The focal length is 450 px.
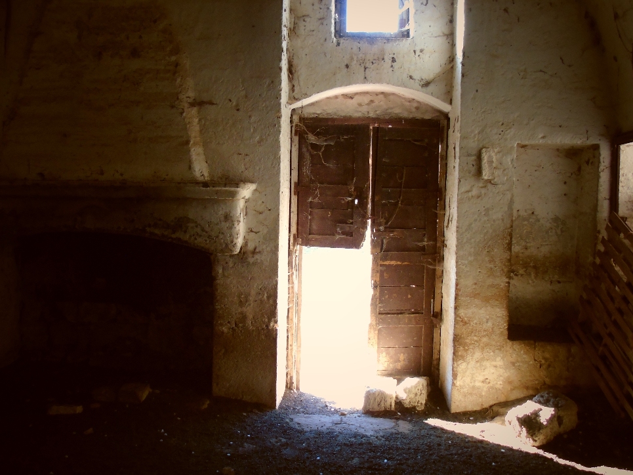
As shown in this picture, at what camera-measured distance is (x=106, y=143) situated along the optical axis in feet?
12.4

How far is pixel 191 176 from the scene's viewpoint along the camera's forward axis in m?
3.74

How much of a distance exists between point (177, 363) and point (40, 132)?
2.42 metres

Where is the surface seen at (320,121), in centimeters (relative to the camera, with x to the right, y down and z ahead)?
(4, -113, 439)

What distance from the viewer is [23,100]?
382cm

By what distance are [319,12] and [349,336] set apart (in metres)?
4.15

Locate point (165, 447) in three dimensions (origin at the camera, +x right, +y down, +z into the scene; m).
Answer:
(-1.11, 1.54, 3.31)

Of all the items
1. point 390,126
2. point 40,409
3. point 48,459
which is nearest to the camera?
point 48,459

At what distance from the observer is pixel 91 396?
12.9ft

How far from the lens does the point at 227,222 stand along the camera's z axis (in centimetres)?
365

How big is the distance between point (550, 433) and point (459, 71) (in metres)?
3.01

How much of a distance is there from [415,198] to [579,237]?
1.55 m

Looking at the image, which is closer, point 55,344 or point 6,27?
point 6,27

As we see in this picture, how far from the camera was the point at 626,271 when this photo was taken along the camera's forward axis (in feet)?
11.3

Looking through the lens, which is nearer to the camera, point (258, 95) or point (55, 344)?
point (258, 95)

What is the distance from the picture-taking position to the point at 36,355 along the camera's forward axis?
4.58m

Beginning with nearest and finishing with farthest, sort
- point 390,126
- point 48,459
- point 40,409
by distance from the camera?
point 48,459, point 40,409, point 390,126

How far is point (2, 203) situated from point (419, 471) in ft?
13.0

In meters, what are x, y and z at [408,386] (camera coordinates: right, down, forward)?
(0.86, 1.38, 4.19)

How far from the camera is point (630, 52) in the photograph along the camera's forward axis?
11.2ft

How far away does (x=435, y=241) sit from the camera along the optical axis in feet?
14.7

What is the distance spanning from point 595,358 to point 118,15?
16.0 feet

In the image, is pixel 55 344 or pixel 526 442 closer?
pixel 526 442
